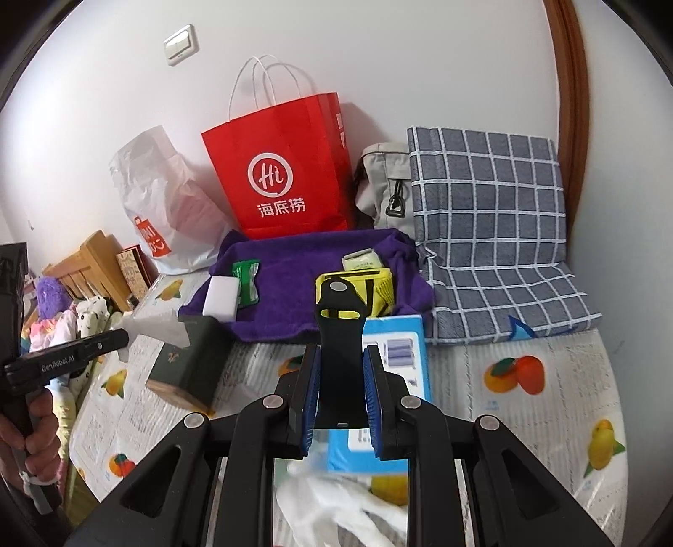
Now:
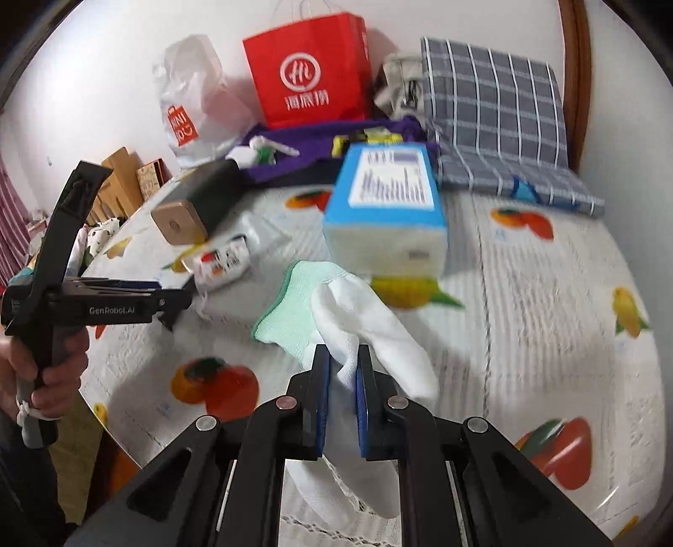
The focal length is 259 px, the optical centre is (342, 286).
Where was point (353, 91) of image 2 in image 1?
[331, 197]
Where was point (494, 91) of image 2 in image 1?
[492, 190]
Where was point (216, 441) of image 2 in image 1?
on the gripper
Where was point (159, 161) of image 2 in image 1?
[137, 248]
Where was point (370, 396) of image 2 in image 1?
on the gripper
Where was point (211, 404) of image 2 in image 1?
out of view
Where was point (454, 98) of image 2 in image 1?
[448, 209]
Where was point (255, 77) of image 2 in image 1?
[221, 179]
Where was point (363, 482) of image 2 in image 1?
out of view
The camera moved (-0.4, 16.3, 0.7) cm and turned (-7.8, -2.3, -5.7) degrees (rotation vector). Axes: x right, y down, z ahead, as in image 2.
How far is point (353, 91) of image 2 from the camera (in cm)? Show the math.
Same point in image 1: (331, 197)
Lens distortion: too large to triangulate
Depth ≈ 39.1 cm
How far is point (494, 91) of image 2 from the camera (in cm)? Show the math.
Same point in image 1: (492, 190)
Lens distortion: too large to triangulate
Depth ≈ 27.7 cm
